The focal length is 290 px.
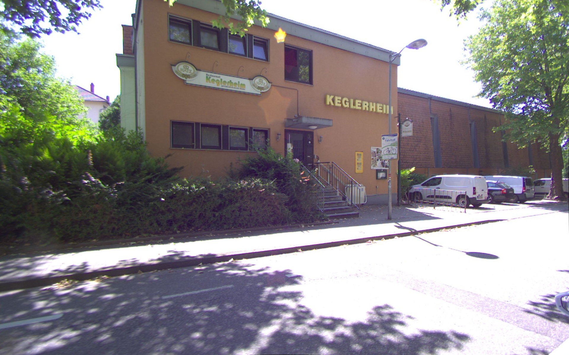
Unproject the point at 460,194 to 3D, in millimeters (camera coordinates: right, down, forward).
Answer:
(9846, 818, 16552)

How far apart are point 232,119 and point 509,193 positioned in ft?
61.9

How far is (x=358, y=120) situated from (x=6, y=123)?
519 inches

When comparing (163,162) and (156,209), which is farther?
(163,162)

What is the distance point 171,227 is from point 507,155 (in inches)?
1308

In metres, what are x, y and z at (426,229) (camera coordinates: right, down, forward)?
(4.27, 1.46, 8.88)

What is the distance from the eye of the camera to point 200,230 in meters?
7.07

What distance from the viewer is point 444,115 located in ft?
77.5

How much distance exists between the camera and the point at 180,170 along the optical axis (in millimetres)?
9895

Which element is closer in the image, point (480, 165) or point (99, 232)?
point (99, 232)

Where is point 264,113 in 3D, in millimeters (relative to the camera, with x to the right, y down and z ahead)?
(-864, -2519, 11550)

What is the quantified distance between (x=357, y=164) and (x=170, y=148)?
8.61m

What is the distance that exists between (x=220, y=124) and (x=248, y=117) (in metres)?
1.08

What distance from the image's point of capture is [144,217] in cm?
648

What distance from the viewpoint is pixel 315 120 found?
37.0 feet

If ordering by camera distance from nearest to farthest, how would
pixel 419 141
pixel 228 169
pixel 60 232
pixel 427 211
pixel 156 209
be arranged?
1. pixel 60 232
2. pixel 156 209
3. pixel 228 169
4. pixel 427 211
5. pixel 419 141

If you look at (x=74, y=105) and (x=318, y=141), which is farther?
(x=74, y=105)

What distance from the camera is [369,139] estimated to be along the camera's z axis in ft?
48.2

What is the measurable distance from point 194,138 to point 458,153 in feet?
73.1

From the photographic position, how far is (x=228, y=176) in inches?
370

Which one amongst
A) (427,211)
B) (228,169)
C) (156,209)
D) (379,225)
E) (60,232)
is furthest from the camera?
(427,211)

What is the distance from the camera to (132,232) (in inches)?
252

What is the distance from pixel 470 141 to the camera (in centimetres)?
2581
